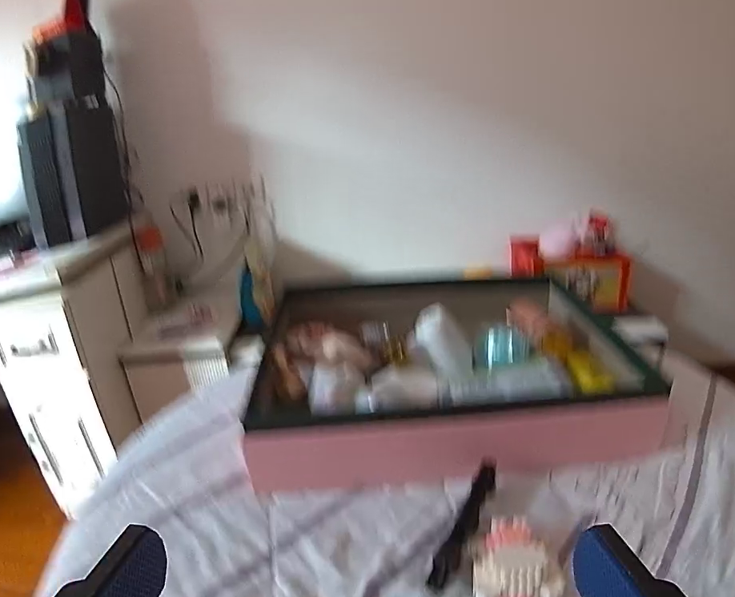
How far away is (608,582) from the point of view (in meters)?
0.080

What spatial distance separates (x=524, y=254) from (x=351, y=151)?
575 mm

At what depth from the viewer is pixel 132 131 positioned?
52.65 inches

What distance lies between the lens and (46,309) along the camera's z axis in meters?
0.932

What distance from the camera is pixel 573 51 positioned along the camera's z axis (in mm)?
1310

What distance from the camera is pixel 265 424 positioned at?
0.906ft

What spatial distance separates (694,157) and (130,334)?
189.2cm

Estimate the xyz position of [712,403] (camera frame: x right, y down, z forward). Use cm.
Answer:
(29.9, 7.6, 34.2)

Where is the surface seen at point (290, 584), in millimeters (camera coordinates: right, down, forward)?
(-40, 145, 220)

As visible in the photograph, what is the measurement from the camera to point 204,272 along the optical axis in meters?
1.470

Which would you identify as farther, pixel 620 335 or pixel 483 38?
pixel 483 38

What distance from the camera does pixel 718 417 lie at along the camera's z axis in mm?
324

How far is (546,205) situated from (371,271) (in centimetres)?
59.0

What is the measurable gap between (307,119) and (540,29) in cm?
76.1

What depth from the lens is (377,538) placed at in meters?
0.249

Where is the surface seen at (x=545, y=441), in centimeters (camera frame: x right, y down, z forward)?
(11.2, 8.7, 28.5)

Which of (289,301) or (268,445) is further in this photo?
(289,301)

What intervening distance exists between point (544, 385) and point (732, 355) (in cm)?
197.8

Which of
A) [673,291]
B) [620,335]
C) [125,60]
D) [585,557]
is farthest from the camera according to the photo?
[673,291]

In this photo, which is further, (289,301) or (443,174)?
(443,174)

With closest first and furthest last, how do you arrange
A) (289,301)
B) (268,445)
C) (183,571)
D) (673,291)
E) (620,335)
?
(183,571), (268,445), (620,335), (289,301), (673,291)

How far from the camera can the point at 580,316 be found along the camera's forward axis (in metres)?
0.429

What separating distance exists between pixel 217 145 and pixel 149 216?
301 millimetres
